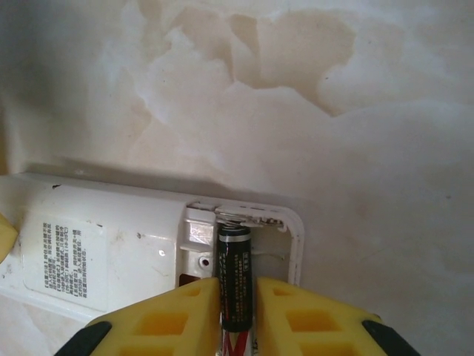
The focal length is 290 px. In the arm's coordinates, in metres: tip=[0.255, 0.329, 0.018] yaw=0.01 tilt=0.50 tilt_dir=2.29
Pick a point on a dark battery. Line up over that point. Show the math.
Dark battery: at (234, 245)
Going straight down, the gripper lands at: (239, 291)
Offset right in the picture ≈ 0.000 m
Offset up in the picture ≈ 0.017 m
Picture right, in the arm's axes = (cos(yaw), sin(yaw)) = (cos(0.01), sin(0.01)) = (1.000, 0.010)
Picture up, in the arm's axes = (-sin(yaw), cos(yaw)) = (-0.010, 1.000)
Move = offset right × picture right + offset up × picture up = 0.000 × (1.000, 0.010) + 0.017 × (-0.010, 1.000) = (0.000, 0.017) m
New position = tip + move = (0.255, 0.329) + (0.000, 0.017) = (0.255, 0.346) m
Distance to move = √(0.000² + 0.017²) = 0.017 m
Lined up already (within 0.02 m)? 0.017 < 0.02, so yes
